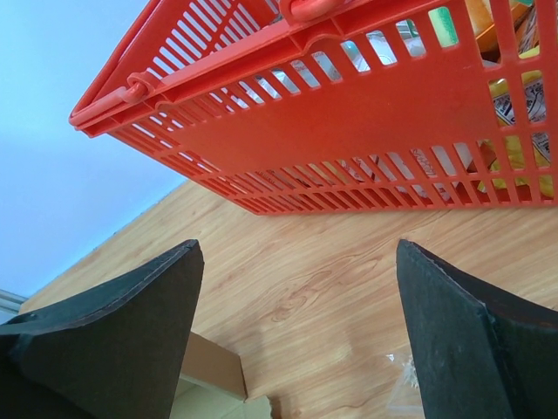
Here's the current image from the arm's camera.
> I want the one farther from the camera, pixel <300, 65> or pixel <29, 198>.
It would be pixel <29, 198>.
> What is the depth value of pixel <449, 58> in mm?
Pixel <449, 58> sits about 179 millimeters away.
> Guess how far pixel <230, 164> is from the lens. (in mm)
It's roughly 362 millimeters from the lens.
> Say the depth of pixel <44, 46>. (in mm)
About 534 millimeters from the camera.
> I need to know if pixel <519, 269> is closer than 440 millimeters to the camera. True or false?
True
> Pixel <66, 240> is how far from the camera in mm?
Somewhere near 802 millimeters.
